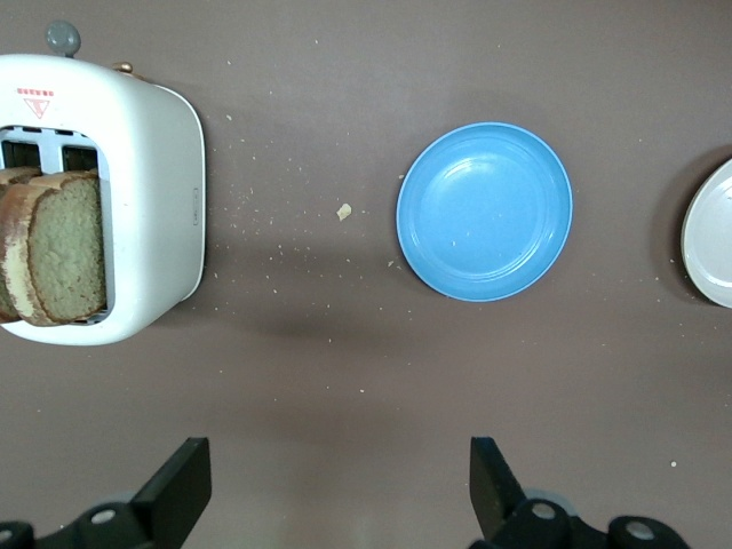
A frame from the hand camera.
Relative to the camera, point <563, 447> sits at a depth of 23.6 inches.
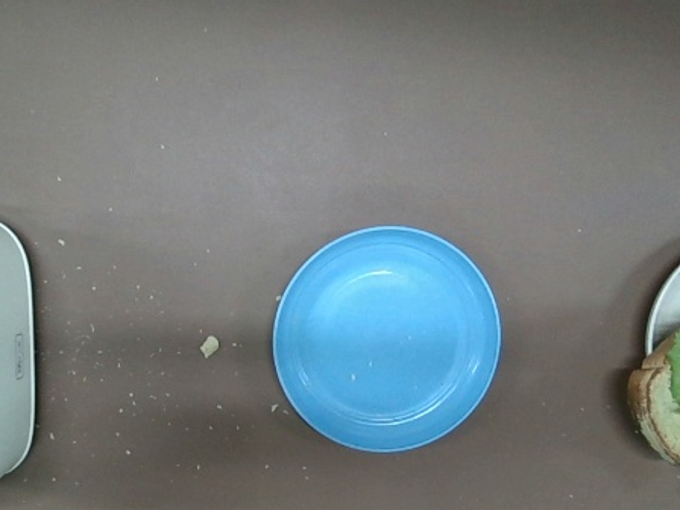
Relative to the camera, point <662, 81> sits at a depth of 21.9 inches.
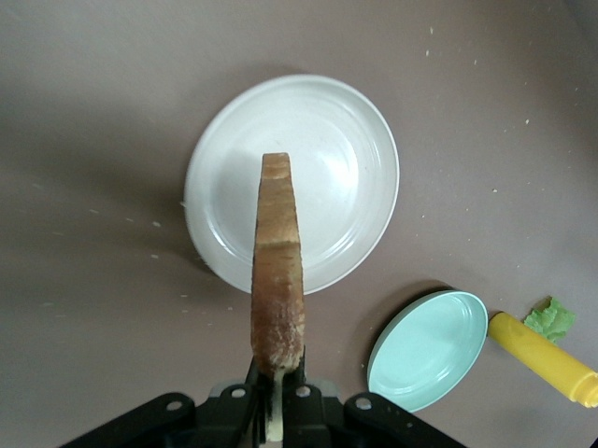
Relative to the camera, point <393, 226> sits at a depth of 15.8 inches.
